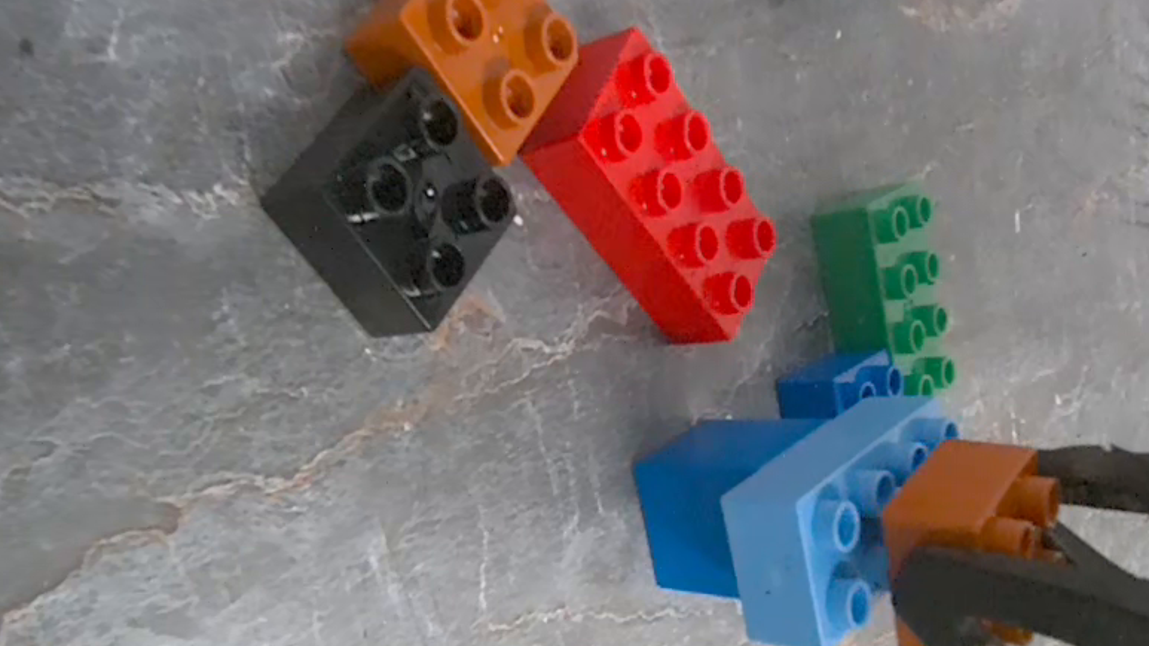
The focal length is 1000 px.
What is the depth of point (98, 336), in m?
0.15
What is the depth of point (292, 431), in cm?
17.9
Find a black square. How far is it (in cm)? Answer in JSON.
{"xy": [391, 201], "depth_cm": 16.8}
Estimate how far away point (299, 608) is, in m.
0.18
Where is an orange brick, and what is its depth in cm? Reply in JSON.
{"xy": [461, 21], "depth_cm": 18.0}
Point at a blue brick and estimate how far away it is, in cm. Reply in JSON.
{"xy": [688, 529], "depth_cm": 23.7}
